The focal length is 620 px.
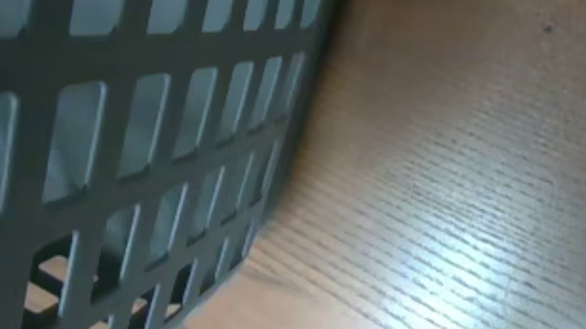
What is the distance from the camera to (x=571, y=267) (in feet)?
0.83

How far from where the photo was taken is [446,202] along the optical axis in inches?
10.86

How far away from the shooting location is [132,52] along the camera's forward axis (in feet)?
0.47

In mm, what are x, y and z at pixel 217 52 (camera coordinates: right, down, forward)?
(-19, -30, 179)

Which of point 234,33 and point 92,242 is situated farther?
point 234,33

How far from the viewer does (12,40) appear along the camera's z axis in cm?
11.3

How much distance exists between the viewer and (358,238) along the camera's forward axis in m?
0.30

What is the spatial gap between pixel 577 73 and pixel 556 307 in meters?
0.10

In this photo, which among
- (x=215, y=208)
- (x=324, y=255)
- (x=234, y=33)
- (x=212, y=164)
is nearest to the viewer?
(x=234, y=33)

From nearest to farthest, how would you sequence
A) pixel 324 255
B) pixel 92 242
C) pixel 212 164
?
pixel 92 242 < pixel 212 164 < pixel 324 255

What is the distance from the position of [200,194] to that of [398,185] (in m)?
0.11

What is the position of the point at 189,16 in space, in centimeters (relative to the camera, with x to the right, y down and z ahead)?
(-2.4, -3.5, 15.8)

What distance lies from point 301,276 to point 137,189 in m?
0.17

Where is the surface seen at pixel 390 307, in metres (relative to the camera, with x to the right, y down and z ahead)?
(0.048, 0.070, 0.298)

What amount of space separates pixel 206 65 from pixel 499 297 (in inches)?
6.88

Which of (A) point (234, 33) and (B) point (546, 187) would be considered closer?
(A) point (234, 33)

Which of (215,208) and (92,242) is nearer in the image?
(92,242)

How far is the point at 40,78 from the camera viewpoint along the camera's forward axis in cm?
12.2

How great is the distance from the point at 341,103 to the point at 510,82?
0.258 feet

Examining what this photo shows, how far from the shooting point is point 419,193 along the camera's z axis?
0.28 m

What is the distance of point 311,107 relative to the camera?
30.0cm

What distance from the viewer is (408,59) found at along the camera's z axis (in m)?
0.27

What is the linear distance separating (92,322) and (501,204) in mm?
172
